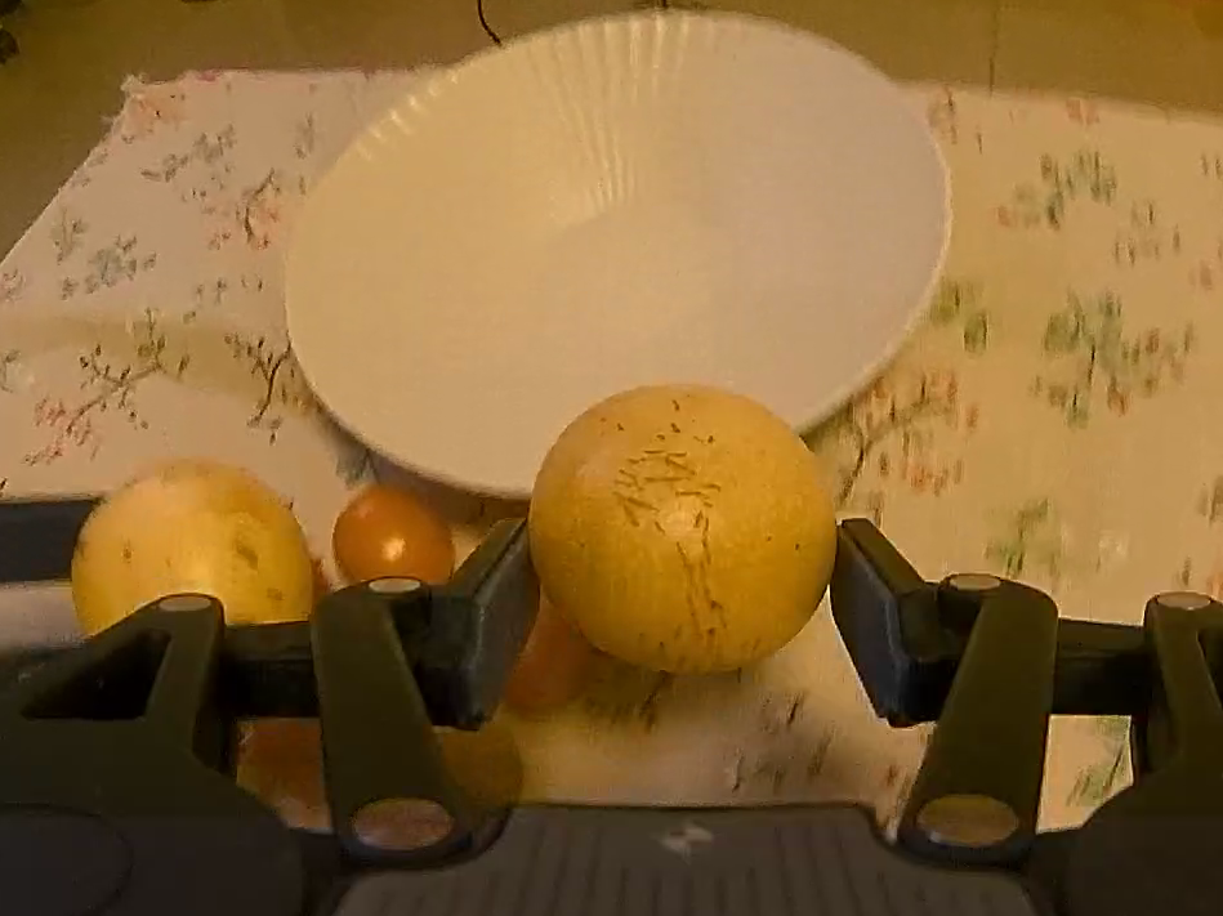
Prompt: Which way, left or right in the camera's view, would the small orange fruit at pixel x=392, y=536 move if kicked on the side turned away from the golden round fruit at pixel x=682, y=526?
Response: right

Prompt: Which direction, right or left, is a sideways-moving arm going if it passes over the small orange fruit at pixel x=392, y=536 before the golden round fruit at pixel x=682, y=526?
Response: right

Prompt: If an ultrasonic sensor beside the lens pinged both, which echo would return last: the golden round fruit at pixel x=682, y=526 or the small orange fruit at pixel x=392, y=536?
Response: the small orange fruit

